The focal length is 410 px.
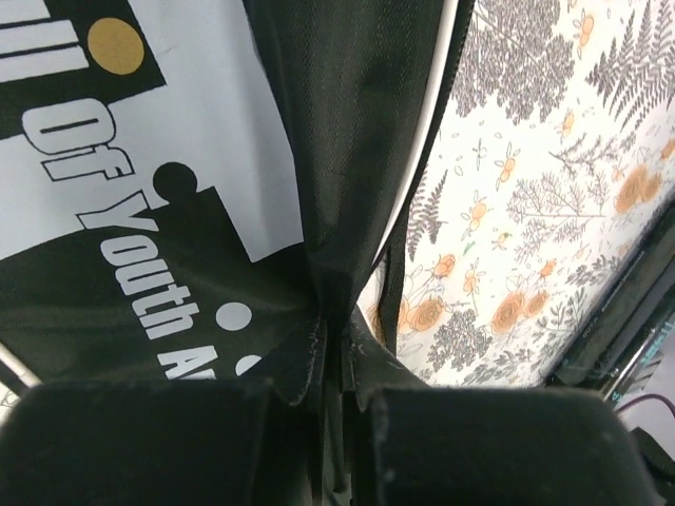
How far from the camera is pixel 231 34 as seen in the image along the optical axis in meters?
0.142

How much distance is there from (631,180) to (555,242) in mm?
106

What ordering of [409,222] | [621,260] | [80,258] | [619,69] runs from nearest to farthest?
1. [80,258]
2. [409,222]
3. [619,69]
4. [621,260]

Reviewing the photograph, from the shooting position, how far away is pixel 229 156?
164 mm

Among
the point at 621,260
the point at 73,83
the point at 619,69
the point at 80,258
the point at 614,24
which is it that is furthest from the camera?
the point at 621,260

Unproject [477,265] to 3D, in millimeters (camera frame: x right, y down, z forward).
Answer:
(103, 6, 305)

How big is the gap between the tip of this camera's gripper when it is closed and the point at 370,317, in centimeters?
12.2

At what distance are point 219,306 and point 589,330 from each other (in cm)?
43.6

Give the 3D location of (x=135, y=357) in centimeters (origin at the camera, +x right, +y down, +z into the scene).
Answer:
(-9.1, 4.5, 18.4)

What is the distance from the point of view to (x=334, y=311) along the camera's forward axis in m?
0.134

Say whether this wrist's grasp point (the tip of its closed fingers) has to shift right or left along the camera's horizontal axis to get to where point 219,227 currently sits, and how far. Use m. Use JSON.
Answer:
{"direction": "left", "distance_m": 0.049}

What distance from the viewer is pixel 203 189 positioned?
167mm

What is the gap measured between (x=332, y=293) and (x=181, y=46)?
99mm

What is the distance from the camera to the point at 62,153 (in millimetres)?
145

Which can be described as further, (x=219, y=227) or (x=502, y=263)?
(x=502, y=263)

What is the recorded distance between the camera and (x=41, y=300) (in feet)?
0.524

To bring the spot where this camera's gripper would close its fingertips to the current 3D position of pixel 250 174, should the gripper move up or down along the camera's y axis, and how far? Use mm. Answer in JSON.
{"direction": "up", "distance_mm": 53}

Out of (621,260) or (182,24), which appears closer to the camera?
(182,24)

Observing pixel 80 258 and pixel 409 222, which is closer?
pixel 80 258

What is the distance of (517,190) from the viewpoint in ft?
0.957

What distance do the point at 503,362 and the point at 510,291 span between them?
3.58 inches

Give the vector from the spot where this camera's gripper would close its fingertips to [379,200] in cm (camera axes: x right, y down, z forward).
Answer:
(1.7, -4.0, 0.6)

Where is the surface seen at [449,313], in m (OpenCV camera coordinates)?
(0.085, 0.043, 0.314)

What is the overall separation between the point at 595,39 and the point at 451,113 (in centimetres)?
12.8

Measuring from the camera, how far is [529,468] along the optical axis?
30 mm

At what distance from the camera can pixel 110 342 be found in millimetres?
177

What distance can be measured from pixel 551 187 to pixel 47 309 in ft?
1.065
